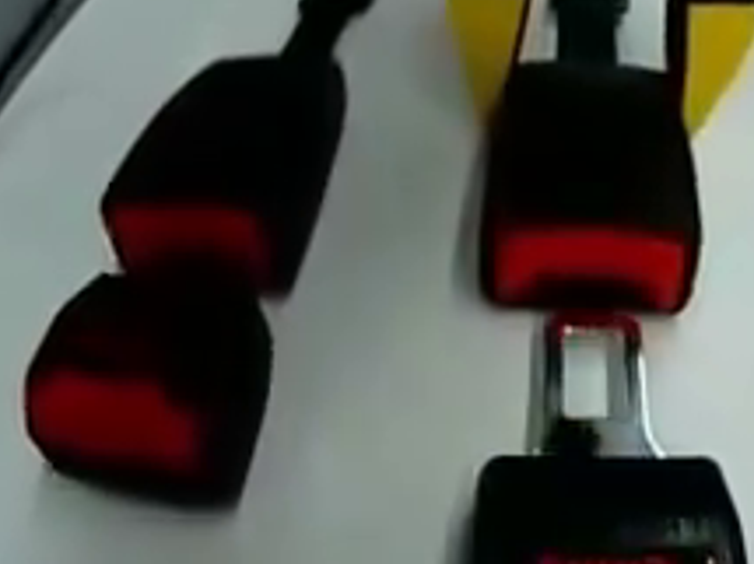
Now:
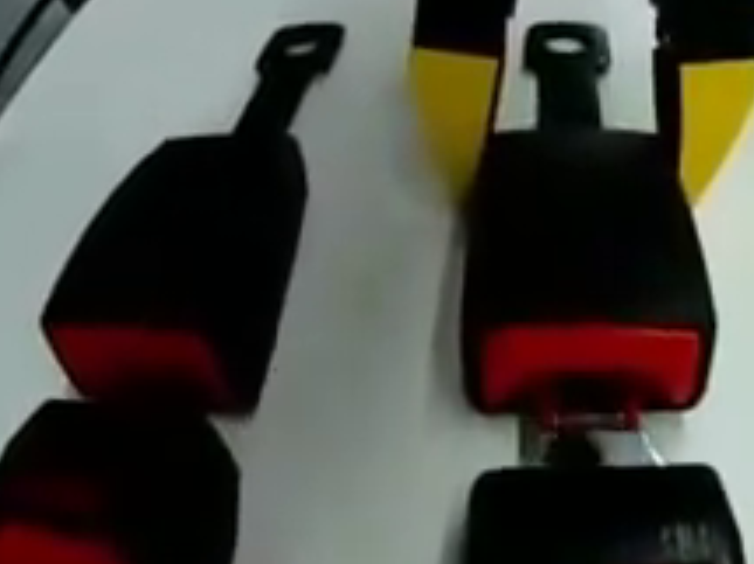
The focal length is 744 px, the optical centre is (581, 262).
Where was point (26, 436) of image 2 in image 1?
[78, 304]
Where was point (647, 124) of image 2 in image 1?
[656, 62]
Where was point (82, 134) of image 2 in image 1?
[131, 60]
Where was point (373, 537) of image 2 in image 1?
[394, 407]
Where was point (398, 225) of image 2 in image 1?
[428, 143]
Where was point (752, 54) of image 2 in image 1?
[753, 0]
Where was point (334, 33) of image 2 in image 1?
out of view
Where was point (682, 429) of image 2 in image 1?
[678, 326]
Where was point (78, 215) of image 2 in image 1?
[128, 129]
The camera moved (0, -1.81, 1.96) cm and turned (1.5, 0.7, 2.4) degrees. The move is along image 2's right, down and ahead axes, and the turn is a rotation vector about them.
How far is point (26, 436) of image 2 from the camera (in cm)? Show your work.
Match in image 1: (78, 304)
Lens distortion: too large to triangulate
Estimated depth ≈ 11.9 cm
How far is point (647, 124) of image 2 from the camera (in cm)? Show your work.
Match in image 1: (656, 62)
Lens distortion: small
Without the rotation = (656, 62) rotated by (-1.5, -0.7, -2.4) degrees = (638, 80)
Shift in y = 80 − 124 = -44 px
Pixels from centre = 80 − 262 = -182 px
Depth = (focal length × move down − pixels from centre × move ahead) ÷ shift = (744 × (-1.81) − (-182) × 1.96) ÷ (-44) = (-1346.64 − (-356.72)) ÷ (-44) = -989.92 ÷ (-44) = 22.5 cm
